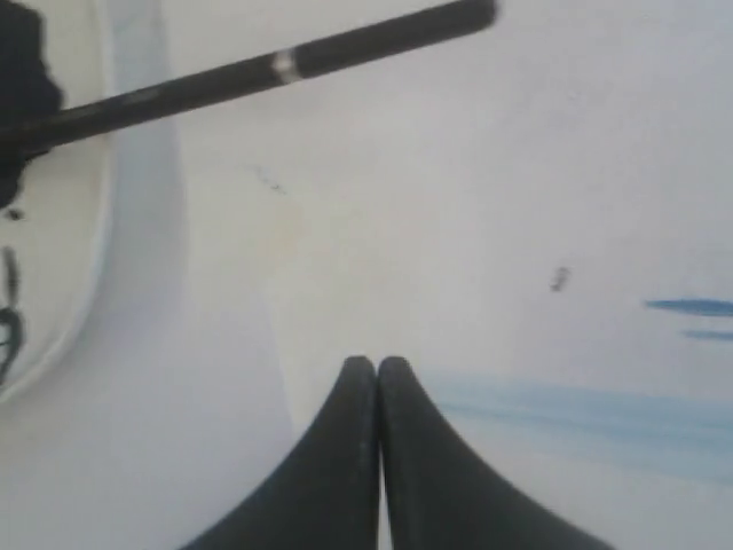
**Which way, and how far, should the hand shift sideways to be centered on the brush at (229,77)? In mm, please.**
Left by 40 millimeters.

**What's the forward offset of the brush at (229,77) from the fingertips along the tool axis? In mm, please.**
71 millimeters.

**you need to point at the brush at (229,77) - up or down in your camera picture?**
Up.

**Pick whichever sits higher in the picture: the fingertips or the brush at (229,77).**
The brush at (229,77).

